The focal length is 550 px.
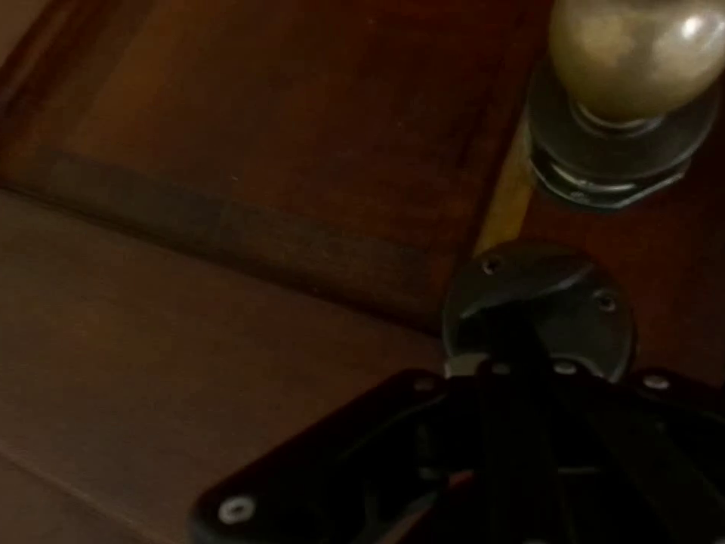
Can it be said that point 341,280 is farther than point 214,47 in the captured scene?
No

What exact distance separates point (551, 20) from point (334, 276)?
0.126 metres

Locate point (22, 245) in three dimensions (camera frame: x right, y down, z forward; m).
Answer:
(-0.155, -0.012, 0.268)

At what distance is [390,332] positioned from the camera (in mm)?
202

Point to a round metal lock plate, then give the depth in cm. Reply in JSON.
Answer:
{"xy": [590, 326], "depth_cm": 17.3}

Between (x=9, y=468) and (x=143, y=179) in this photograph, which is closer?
(x=9, y=468)

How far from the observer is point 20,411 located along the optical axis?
0.765 ft

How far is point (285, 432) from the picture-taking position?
0.198m

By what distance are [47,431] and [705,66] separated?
26.0cm

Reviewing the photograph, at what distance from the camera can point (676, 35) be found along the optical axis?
0.143 m

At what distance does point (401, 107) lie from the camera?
0.852 ft

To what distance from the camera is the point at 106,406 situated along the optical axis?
0.731 feet

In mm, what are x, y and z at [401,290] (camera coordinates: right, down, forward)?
(16, 8, 223)

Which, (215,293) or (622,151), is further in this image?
(215,293)

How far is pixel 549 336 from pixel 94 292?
18.9 cm

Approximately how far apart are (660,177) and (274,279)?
155mm

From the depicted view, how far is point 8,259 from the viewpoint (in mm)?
267

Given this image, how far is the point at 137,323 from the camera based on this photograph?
23.4cm
